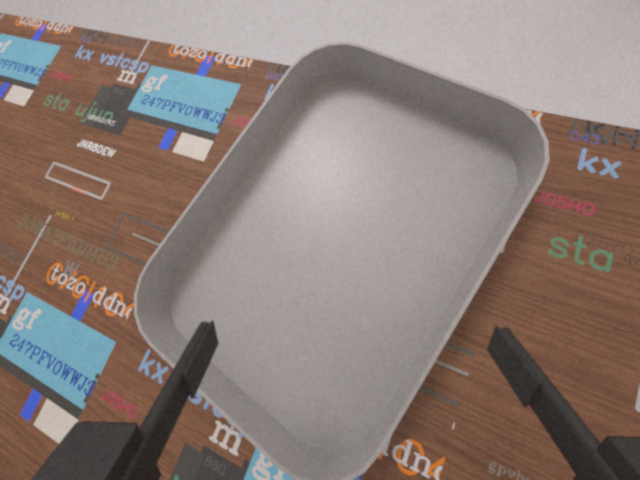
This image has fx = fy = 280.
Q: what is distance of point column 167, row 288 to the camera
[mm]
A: 231 mm
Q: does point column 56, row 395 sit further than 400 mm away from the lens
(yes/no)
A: no
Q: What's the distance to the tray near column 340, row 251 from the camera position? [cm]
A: 21.8 cm
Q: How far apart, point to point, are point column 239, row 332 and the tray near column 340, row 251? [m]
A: 0.102 m
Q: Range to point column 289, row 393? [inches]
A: 7.9 in
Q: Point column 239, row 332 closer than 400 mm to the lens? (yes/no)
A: yes
